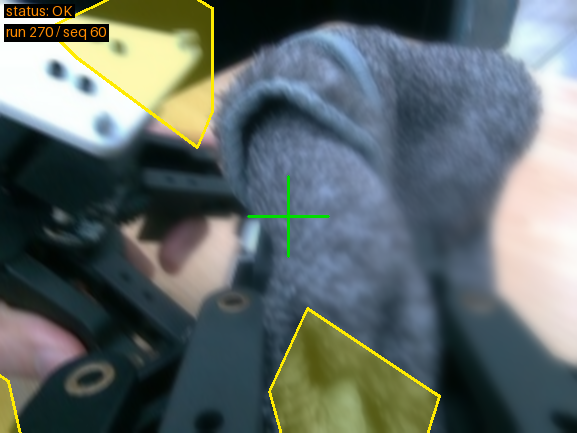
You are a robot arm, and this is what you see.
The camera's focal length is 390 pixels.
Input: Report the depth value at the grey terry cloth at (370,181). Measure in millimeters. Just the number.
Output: 72
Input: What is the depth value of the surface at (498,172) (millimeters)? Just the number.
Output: 98
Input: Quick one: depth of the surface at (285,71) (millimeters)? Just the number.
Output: 81
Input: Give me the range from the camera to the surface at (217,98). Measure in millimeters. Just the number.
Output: 483
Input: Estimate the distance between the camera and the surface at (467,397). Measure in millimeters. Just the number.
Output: 62
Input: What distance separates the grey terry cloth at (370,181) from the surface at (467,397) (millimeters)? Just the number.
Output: 40
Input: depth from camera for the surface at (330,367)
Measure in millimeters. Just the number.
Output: 66
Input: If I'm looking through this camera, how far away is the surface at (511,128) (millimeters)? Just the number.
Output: 97
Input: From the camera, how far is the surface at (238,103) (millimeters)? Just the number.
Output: 84
